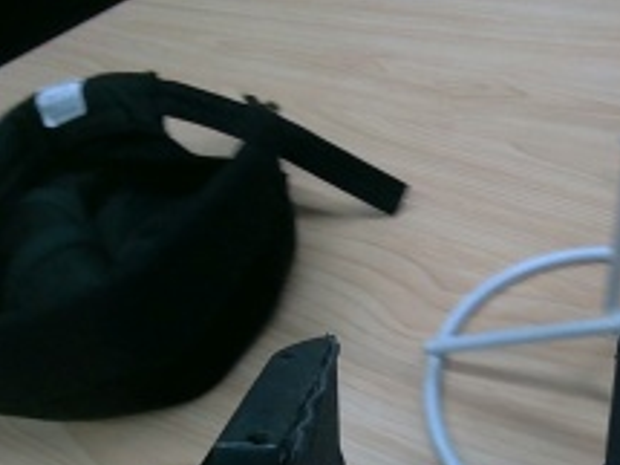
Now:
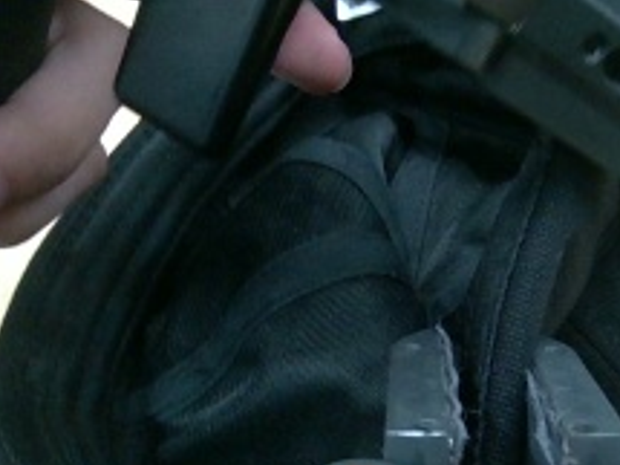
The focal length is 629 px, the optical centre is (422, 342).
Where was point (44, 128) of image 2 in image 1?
out of view
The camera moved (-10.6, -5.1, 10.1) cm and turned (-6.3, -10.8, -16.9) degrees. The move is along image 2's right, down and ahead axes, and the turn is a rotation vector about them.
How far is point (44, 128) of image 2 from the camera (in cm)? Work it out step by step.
Match in image 1: out of view, so can't triangulate
Depth ≈ 11.6 cm
